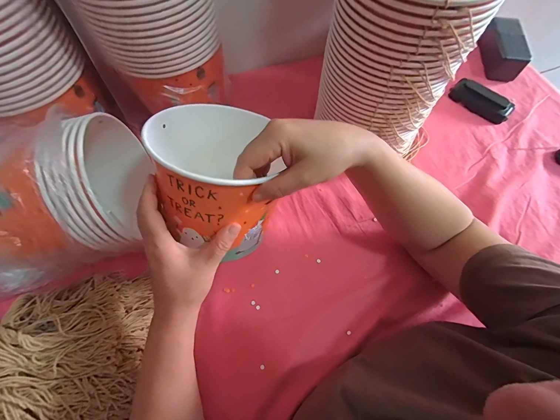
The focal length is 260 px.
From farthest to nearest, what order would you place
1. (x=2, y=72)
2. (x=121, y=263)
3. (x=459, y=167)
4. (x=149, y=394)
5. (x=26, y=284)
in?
(x=459, y=167)
(x=121, y=263)
(x=26, y=284)
(x=2, y=72)
(x=149, y=394)

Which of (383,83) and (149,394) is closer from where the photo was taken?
(149,394)

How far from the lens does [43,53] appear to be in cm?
30.9

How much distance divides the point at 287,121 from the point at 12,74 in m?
0.332

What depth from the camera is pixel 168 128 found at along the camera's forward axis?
0.994 ft

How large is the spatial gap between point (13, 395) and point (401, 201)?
1.482 feet

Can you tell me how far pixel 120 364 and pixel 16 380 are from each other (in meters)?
0.093

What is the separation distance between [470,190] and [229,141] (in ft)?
1.270

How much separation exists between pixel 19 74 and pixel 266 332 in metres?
0.427

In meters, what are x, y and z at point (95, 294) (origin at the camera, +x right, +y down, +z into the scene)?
(-0.237, 0.108, 0.338)

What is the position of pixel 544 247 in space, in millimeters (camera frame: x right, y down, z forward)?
(388, 55, 387)

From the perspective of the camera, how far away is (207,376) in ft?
1.032

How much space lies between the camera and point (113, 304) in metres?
0.333

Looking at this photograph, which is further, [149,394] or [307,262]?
[307,262]

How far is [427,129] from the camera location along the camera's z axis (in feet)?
1.570

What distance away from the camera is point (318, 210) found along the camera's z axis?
0.417m

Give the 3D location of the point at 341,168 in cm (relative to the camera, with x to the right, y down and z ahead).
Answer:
(5.4, -3.7, 23.2)

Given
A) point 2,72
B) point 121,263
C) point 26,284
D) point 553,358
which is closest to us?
point 553,358

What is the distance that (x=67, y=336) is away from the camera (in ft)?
0.950

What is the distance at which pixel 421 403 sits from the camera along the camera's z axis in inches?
8.71

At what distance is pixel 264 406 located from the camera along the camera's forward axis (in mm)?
308

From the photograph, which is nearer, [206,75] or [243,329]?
[243,329]

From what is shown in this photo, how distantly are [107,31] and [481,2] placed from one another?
37.8cm
